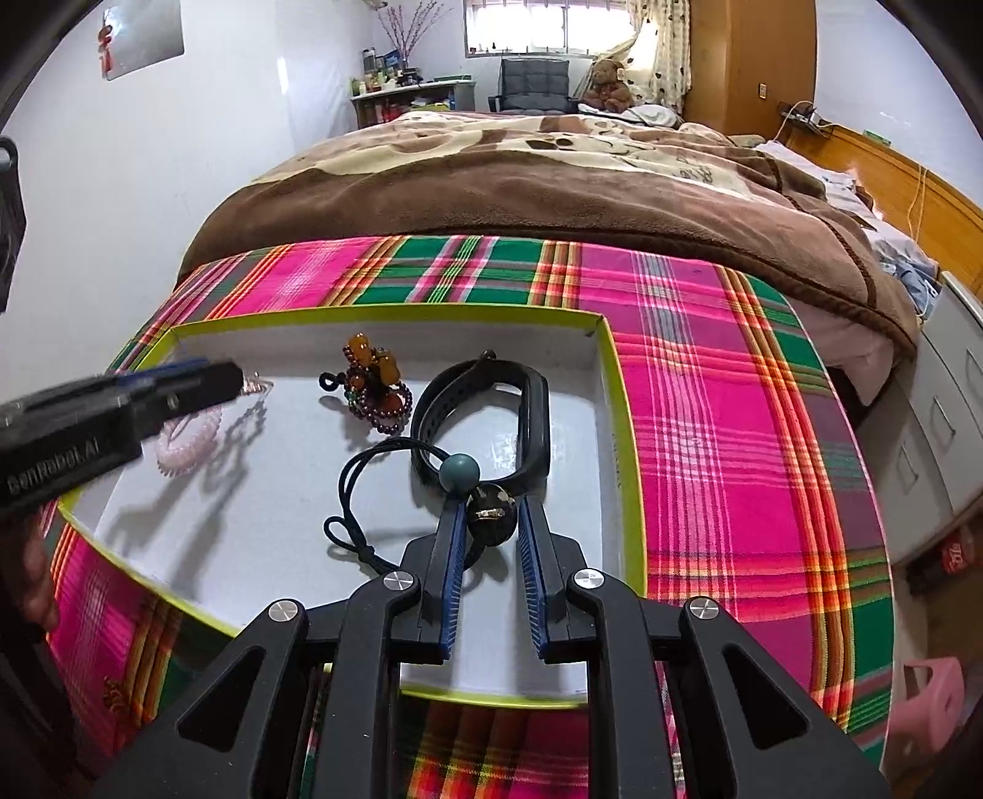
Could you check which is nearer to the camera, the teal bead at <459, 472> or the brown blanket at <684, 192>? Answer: the teal bead
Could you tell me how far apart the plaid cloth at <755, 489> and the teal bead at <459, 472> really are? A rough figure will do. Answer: 13cm
